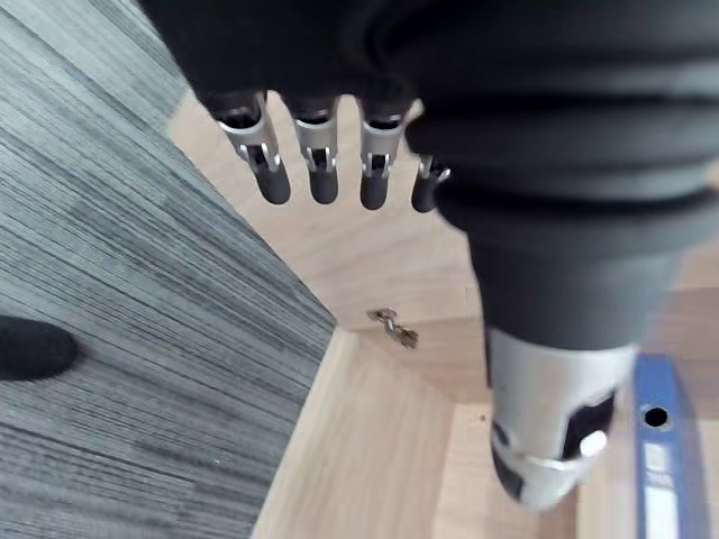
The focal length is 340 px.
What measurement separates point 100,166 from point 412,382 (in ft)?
2.02

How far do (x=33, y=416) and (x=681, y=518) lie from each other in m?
0.69

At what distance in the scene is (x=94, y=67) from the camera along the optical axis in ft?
1.55

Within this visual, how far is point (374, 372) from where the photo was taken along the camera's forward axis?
2.064 ft

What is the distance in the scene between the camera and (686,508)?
0.34m

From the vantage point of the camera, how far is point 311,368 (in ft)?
2.04

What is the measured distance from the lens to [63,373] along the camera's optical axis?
1.287 ft

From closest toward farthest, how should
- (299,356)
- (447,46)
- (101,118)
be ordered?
(447,46)
(101,118)
(299,356)

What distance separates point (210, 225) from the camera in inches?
21.26

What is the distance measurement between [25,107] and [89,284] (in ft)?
0.76

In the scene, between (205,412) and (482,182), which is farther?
(205,412)

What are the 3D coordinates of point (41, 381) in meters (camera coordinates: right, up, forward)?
(-0.367, -0.117, 0.378)

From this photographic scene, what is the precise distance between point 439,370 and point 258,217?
41.3 cm

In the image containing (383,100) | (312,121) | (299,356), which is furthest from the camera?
(299,356)

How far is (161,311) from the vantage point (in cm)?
47.2

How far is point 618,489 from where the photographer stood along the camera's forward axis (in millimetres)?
347

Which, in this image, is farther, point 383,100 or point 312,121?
point 312,121

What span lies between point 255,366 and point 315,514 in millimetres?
242

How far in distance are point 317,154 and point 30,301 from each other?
44.1 cm

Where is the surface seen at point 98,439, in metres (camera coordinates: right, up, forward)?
(-0.321, -0.193, 0.403)

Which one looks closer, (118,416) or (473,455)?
(118,416)

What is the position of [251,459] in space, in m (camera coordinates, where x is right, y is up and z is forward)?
(-0.179, -0.280, 0.520)

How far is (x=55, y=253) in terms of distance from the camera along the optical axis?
16.06 inches
